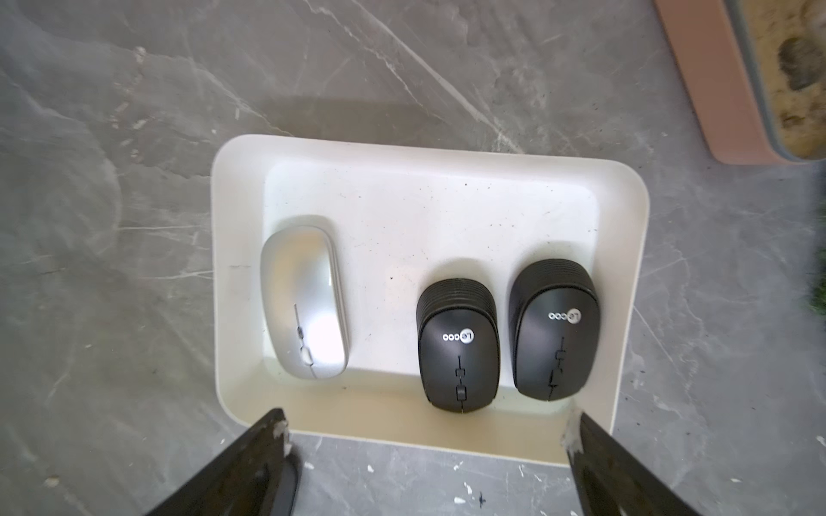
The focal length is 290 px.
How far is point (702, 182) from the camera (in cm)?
20.6
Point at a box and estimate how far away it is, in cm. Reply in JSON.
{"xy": [237, 268], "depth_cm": 22.2}
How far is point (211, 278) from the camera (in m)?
0.239
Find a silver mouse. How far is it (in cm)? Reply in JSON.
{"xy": [306, 303], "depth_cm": 21.6}
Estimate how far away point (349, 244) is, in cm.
22.5
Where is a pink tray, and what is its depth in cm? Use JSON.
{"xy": [697, 89], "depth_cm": 18.8}
